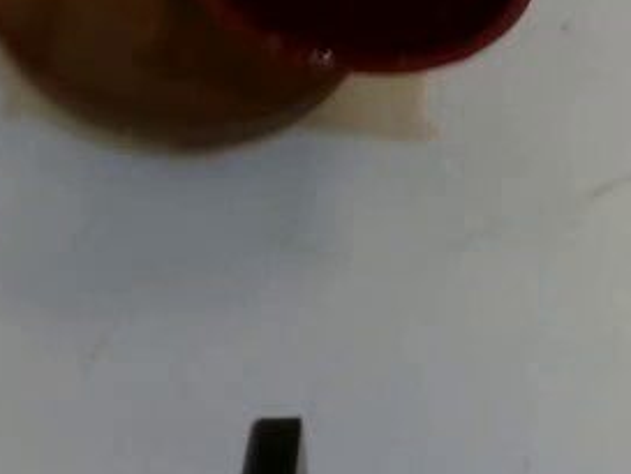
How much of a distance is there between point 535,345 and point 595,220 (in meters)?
0.050

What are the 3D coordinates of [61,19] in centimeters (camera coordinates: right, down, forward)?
(-8.4, -7.2, 46.6)

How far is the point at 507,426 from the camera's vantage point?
428 millimetres

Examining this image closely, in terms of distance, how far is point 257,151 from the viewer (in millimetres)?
459

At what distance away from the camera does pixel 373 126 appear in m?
0.466

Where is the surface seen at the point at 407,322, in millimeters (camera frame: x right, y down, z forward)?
(29, 27, 439)

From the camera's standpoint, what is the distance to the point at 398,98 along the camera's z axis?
0.471 meters

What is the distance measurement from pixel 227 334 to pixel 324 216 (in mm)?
51

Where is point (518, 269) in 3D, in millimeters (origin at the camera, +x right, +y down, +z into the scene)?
(66, 10, 449)

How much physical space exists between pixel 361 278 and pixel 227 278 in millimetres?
42

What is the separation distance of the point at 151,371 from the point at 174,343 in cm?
1.1

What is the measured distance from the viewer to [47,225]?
0.442 metres

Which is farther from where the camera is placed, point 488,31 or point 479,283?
point 479,283

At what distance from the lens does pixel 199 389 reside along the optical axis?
0.425 meters

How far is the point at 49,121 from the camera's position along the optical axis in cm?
45.7

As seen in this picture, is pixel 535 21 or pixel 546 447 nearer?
pixel 546 447

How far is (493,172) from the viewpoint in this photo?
1.518 feet

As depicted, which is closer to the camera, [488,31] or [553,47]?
[488,31]

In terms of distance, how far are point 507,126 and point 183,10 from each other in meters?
0.116

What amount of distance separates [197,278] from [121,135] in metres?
0.056

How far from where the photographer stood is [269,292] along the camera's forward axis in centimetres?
43.9
